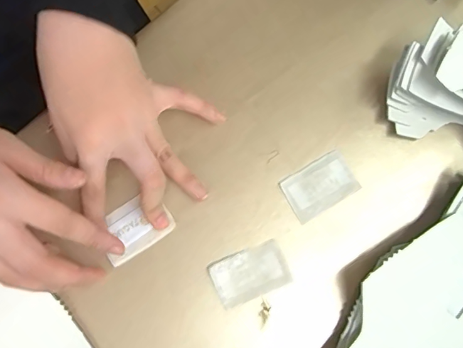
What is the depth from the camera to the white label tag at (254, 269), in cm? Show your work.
Opposite edges: (214, 288), (285, 259)
Actual size across the line of sight: about 5.6 cm
Size in pixels = sqrt((285 - 214)^2 + (288 - 259)^2) = 77 px
Focal length: about 430 px
Distance = focal length * actual size / size in pixels = 430 * 5.6 / 77 = 31.3 cm
